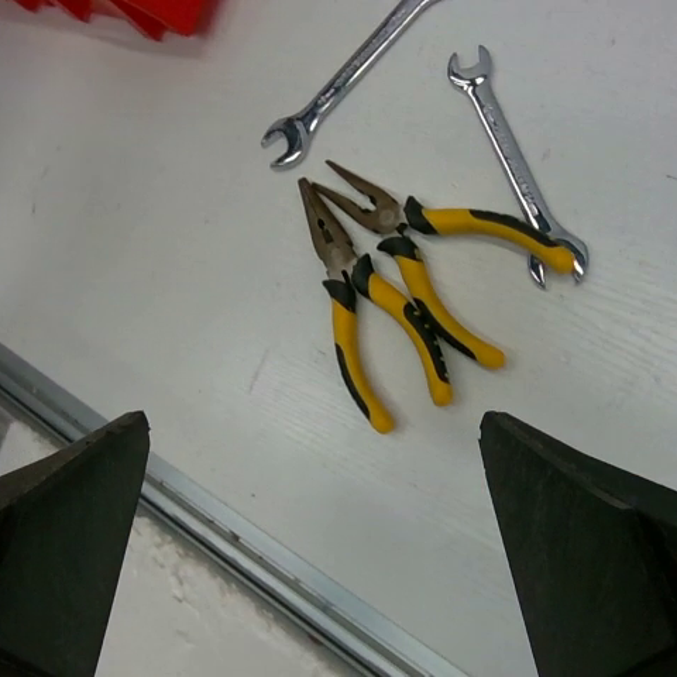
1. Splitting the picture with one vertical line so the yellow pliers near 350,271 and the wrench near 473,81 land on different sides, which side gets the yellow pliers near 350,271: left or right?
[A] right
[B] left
[B]
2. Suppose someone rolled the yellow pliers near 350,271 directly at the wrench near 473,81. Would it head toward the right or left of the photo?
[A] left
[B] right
[B]
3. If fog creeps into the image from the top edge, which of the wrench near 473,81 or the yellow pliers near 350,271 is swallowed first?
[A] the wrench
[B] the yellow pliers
[A]
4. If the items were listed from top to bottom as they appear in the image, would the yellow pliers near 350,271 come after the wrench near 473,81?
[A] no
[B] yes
[B]
